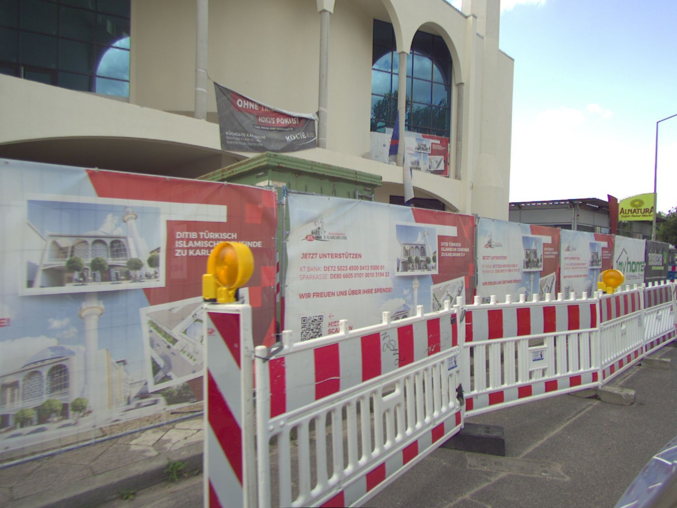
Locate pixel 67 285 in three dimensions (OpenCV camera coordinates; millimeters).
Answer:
(-1794, 199, 2741)

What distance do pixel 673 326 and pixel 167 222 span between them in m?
8.19

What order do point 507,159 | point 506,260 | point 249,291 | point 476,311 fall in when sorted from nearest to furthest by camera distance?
point 249,291, point 476,311, point 506,260, point 507,159

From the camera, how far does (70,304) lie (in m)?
2.75

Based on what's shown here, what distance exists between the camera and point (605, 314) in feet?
15.6

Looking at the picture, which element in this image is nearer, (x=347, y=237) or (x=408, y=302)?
(x=347, y=237)

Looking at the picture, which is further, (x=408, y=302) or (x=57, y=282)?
(x=408, y=302)

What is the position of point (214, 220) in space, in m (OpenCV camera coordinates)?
(-1.02, -0.26, 3.41)

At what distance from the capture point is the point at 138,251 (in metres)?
3.03

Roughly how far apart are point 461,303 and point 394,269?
161cm

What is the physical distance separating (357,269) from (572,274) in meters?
6.53

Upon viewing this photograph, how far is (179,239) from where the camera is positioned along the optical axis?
322cm

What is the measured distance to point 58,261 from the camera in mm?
2684

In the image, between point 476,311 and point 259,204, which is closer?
point 259,204

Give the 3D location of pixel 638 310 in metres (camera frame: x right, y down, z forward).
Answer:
(4.09, 0.74, 5.83)

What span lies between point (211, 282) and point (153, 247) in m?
0.53

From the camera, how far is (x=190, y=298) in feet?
10.7

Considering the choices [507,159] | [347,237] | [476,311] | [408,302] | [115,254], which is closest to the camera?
[115,254]

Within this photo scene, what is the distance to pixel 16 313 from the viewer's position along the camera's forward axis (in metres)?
2.56

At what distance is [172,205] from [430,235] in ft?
10.8

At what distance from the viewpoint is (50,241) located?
2.65 m

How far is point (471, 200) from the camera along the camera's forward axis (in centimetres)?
2084

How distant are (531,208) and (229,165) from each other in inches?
1188
